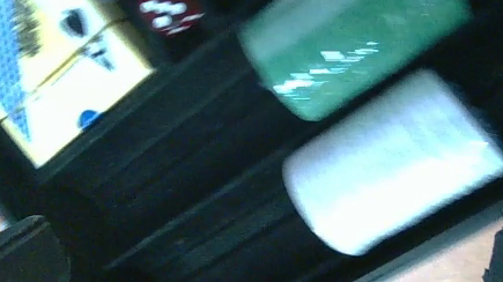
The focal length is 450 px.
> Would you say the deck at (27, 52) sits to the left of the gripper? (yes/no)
Yes.
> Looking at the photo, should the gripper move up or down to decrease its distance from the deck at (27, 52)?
Up.
